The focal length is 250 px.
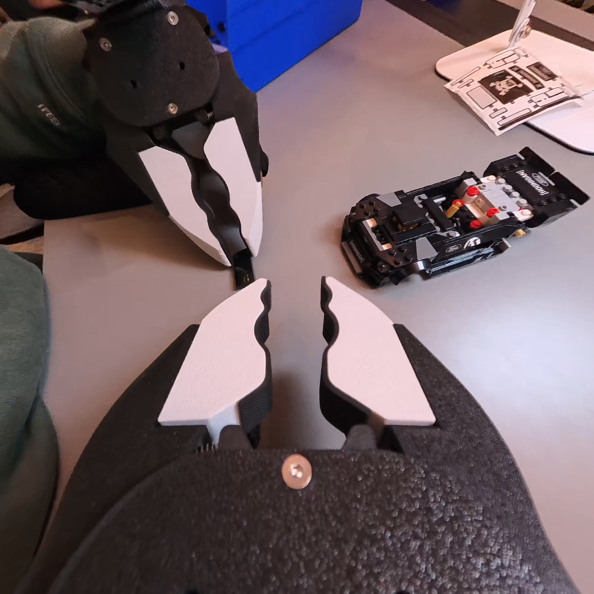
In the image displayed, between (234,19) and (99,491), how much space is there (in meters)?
0.377

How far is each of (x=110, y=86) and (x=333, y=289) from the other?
0.576 ft

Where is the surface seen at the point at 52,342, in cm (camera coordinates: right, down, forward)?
(-18.9, 3.5, 19.2)

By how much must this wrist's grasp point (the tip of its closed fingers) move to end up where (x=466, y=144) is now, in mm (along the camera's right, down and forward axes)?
(175, -149, 113)

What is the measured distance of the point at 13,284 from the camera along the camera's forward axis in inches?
7.29

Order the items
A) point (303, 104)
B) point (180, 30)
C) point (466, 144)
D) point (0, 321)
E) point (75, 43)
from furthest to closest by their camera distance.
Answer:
point (303, 104) → point (466, 144) → point (75, 43) → point (0, 321) → point (180, 30)

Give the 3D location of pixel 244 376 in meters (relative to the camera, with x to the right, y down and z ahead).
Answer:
(-0.016, 0.024, 0.074)

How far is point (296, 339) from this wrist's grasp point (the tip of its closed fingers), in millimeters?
53

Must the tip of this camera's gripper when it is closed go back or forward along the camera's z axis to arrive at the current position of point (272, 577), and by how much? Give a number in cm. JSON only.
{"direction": "back", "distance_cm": 10.7}

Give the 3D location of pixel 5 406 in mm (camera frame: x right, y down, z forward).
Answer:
(-175, 66, 150)

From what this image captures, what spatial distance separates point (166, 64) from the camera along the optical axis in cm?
14.4

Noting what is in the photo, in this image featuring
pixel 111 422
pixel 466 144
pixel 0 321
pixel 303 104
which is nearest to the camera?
pixel 111 422

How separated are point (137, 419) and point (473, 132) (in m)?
0.367

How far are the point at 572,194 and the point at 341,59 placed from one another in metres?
0.339

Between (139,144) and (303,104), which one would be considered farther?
(303,104)

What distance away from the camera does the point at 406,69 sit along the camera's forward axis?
0.327 meters

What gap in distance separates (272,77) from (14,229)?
0.378 metres

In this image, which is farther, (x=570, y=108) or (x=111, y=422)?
(x=570, y=108)

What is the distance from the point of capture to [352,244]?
0.203 metres

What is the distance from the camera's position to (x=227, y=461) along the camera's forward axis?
0.167ft

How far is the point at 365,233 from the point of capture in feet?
0.617

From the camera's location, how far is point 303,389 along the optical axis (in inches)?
6.51

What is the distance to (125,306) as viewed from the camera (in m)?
0.203

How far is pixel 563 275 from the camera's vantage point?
0.188 metres

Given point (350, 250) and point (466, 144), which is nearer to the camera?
point (350, 250)

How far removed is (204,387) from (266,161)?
21.1cm

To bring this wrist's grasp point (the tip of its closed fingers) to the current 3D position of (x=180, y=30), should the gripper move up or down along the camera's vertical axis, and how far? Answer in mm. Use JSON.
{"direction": "up", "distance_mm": 141}
